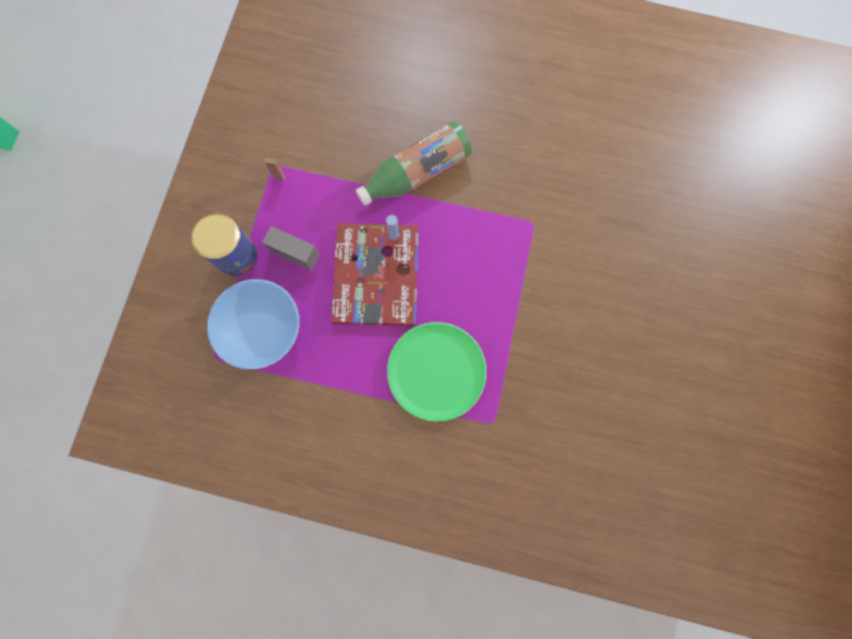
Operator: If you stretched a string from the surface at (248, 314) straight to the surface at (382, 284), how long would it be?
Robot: 23.7 centimeters.
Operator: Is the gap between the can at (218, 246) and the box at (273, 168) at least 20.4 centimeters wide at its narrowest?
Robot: No.
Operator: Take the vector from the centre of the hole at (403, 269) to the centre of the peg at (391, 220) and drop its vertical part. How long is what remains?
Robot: 6.5 centimeters.
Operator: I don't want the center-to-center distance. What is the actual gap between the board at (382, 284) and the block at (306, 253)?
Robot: 3.0 centimeters.
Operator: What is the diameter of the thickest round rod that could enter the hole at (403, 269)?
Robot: 2.5 centimeters.
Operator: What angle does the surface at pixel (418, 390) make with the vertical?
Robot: 90°.
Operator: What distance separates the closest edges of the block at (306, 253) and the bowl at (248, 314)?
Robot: 5.3 centimeters.
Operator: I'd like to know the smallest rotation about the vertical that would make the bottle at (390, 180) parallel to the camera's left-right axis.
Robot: 33°.
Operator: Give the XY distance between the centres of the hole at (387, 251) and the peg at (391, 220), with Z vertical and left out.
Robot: 3.2 centimeters.
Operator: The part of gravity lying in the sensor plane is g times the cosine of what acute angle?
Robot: 78°.
